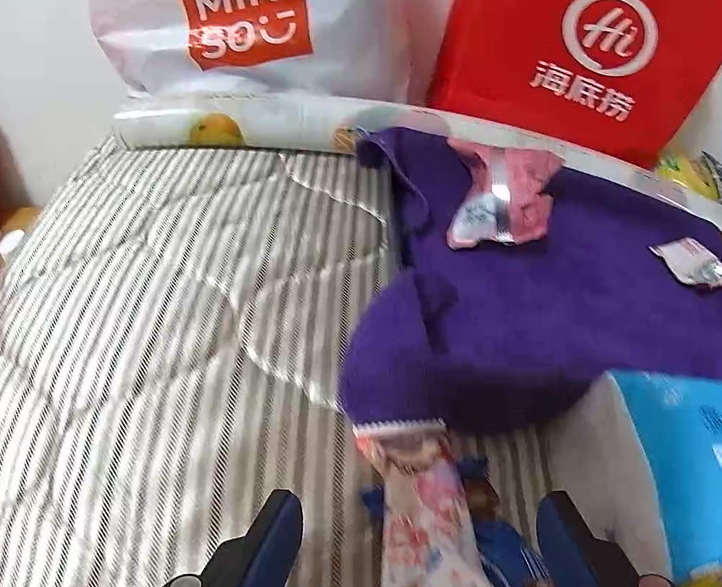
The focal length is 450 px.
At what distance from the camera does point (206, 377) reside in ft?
0.62

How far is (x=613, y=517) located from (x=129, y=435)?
199 millimetres

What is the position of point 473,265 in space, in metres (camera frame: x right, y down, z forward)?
(0.065, -0.017, 0.258)

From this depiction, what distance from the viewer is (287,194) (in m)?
0.29

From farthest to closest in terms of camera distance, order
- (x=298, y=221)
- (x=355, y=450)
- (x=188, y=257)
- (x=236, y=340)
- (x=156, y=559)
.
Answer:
(x=298, y=221)
(x=188, y=257)
(x=236, y=340)
(x=355, y=450)
(x=156, y=559)

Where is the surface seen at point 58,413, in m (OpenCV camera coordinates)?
(-0.142, 0.046, 0.166)

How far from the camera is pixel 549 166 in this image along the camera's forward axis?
10.47 inches

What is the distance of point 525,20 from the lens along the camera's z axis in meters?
0.30

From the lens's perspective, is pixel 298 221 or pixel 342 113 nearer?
pixel 298 221

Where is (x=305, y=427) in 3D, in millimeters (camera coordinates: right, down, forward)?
(-24, 55, 180)

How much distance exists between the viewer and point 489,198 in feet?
0.84

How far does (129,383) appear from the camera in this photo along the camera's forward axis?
0.599ft

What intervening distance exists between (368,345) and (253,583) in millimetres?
109

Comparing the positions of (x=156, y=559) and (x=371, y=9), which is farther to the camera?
(x=371, y=9)

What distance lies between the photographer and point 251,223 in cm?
26.7

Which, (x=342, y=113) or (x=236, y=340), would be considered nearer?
(x=236, y=340)

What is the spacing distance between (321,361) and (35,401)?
0.477 feet

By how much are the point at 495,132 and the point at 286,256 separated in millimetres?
189

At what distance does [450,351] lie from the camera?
0.693 feet

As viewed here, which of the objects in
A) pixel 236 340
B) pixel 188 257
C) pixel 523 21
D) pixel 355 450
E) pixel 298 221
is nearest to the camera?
pixel 355 450

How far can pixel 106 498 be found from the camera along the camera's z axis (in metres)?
0.14

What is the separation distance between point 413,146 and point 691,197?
0.947 ft

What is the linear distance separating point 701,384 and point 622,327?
10.1cm
